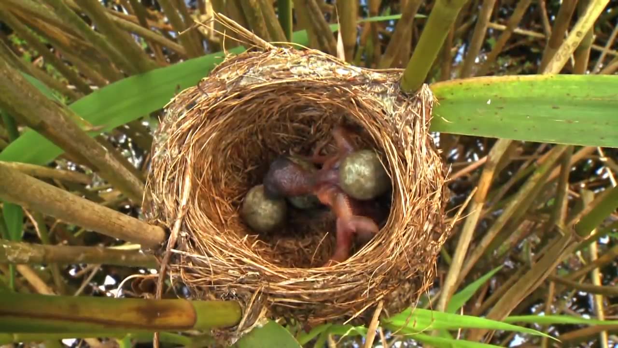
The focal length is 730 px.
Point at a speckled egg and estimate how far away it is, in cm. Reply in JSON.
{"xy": [363, 175], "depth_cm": 26.6}
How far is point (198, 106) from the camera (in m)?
0.250
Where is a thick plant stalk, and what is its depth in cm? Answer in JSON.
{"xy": [471, 221], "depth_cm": 26.4}
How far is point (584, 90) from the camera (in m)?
0.188
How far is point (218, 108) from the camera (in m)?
0.257
